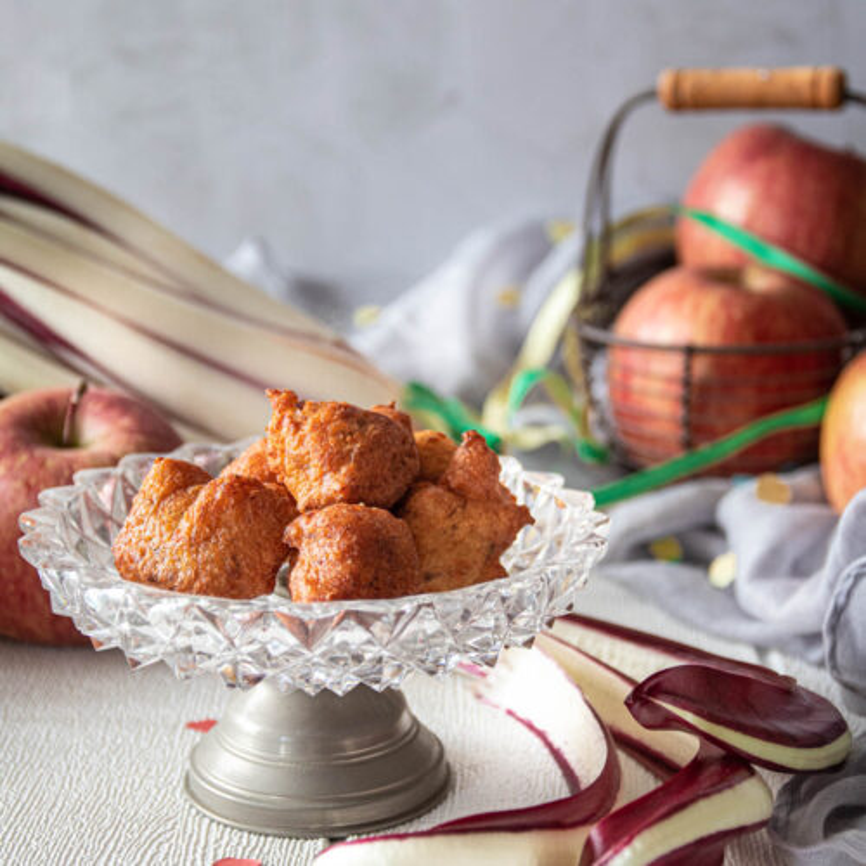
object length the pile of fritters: 105 millimeters
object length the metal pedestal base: 69 millimeters
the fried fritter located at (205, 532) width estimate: 41 millimeters
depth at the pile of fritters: 478 millimeters
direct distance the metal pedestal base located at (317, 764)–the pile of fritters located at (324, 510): 74 millimeters
